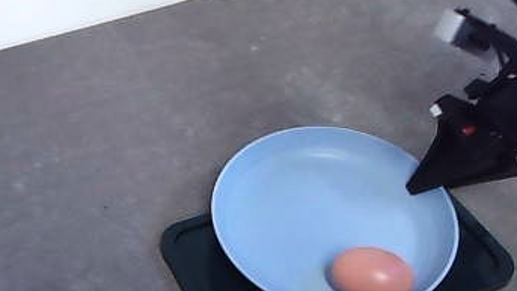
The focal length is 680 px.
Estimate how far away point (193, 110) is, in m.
0.749
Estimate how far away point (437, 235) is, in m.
0.595
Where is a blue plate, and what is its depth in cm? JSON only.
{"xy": [305, 195], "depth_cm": 64.9}
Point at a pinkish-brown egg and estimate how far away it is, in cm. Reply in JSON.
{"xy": [368, 276], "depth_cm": 53.8}
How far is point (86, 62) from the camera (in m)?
0.814
